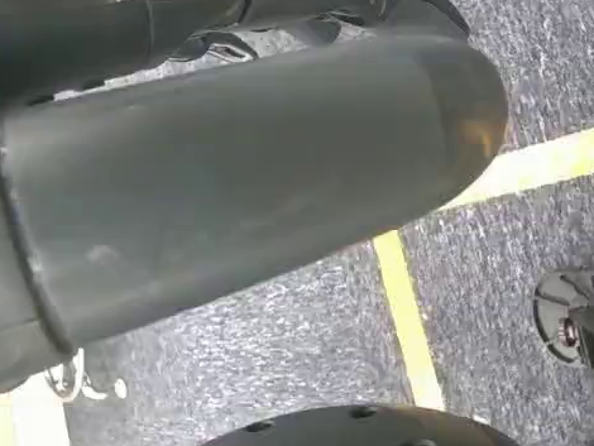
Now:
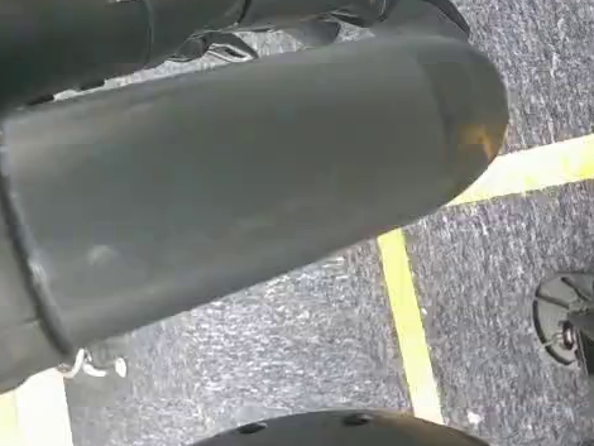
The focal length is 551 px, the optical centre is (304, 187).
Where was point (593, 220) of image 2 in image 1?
[588, 216]
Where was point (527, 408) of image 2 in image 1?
[533, 409]
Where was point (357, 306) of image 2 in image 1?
[357, 314]
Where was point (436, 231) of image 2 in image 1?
[433, 235]
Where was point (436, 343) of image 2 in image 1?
[438, 347]
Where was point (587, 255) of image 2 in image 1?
[584, 252]
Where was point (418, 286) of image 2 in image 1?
[418, 291]
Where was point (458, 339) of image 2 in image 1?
[460, 342]
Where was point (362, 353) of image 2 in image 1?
[364, 361]
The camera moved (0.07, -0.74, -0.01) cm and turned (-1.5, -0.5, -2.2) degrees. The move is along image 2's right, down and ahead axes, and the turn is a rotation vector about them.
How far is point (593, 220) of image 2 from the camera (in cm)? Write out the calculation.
Same point in image 1: (588, 216)
Lens distortion: small
Corrected for the turn = (588, 216) rotated by (1.5, 0.5, 2.2) degrees = (593, 213)
Shift in y = 213 - 220 = -7 px, too small to triangulate
Depth ~ 56.4 cm
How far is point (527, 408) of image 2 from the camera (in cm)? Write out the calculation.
Same point in image 1: (533, 409)
Lens distortion: small
Corrected for the turn = (533, 409) rotated by (1.5, 0.5, 2.2) degrees = (528, 402)
Shift in y = 402 - 408 = -6 px, too small to triangulate
Depth ~ 61.1 cm
